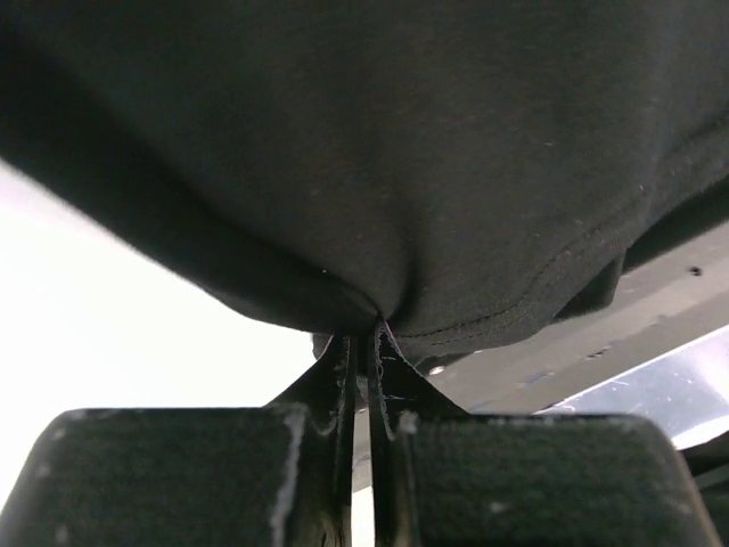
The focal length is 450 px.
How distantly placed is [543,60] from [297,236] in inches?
2.95

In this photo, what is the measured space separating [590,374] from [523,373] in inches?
2.16

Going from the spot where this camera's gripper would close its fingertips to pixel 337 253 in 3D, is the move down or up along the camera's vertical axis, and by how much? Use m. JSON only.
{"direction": "up", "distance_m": 0.025}

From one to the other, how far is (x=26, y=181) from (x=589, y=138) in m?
0.140

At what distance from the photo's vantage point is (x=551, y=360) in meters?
0.237

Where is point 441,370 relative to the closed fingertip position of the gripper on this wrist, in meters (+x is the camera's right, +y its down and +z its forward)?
(0.037, 0.028, 0.066)

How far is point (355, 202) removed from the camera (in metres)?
0.121

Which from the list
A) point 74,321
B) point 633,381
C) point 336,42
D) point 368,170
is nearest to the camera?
point 336,42

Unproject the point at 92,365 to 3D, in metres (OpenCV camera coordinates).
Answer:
(-0.097, 0.031, 0.155)

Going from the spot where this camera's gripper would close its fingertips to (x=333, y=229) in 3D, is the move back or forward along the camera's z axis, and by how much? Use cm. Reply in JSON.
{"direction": "back", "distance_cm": 2.4}

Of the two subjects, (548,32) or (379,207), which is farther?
(379,207)

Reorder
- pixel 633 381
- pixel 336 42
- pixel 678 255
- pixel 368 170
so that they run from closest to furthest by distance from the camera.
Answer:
1. pixel 336 42
2. pixel 368 170
3. pixel 678 255
4. pixel 633 381

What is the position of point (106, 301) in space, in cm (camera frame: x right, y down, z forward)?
(-8.0, 0.7, 13.6)

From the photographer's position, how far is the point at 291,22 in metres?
0.089

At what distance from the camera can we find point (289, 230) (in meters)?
0.124

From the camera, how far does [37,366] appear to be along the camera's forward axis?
147mm

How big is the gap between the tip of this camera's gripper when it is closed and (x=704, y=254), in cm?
16.0

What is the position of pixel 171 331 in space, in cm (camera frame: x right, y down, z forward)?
(-6.8, 1.8, 15.2)

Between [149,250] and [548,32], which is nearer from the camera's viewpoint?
[548,32]

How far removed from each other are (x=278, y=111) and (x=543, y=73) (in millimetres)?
62

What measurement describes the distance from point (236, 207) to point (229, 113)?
26mm

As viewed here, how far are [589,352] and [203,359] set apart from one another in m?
0.197

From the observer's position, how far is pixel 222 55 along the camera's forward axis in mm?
92

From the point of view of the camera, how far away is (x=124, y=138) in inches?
4.00

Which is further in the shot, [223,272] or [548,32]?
[223,272]

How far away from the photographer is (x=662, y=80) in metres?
0.108

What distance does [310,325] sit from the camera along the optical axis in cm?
14.1
